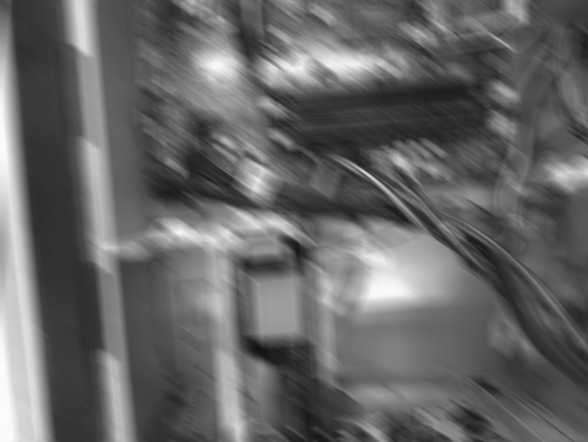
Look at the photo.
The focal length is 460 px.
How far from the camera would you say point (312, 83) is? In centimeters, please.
About 31.2 centimetres
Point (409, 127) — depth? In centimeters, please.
About 29.6 centimetres
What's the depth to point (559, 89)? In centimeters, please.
About 32.4 centimetres
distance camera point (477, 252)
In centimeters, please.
About 25.9 centimetres
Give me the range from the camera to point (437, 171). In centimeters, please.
About 30.9 centimetres
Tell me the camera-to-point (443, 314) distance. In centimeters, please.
About 33.8 centimetres
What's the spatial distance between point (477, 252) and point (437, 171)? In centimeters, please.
About 7.1 centimetres
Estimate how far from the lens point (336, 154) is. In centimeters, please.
About 30.6 centimetres
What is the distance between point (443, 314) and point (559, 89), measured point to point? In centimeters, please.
About 17.6 centimetres
